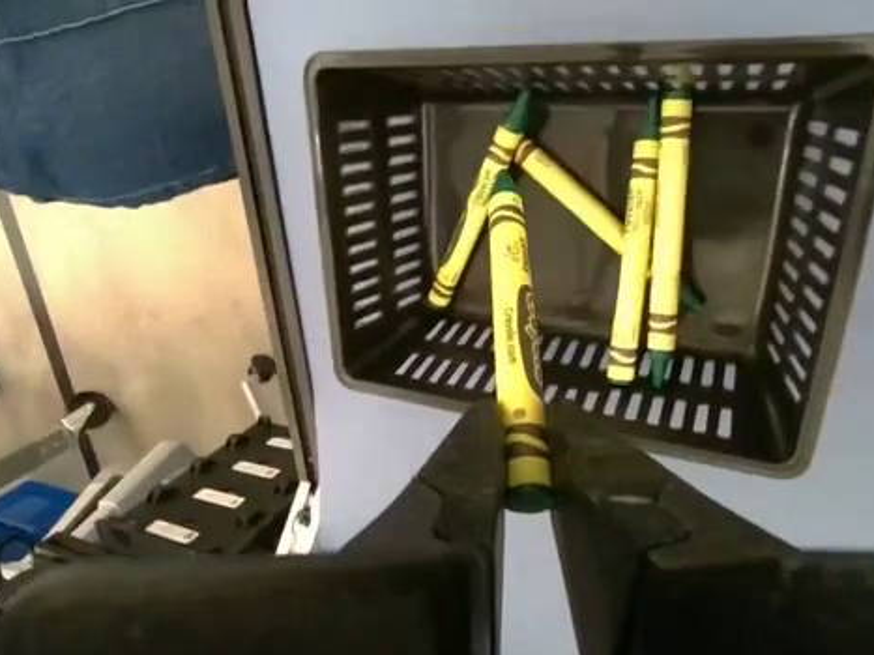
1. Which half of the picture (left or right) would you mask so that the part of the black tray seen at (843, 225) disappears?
right
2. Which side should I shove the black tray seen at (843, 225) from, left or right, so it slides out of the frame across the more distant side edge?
right
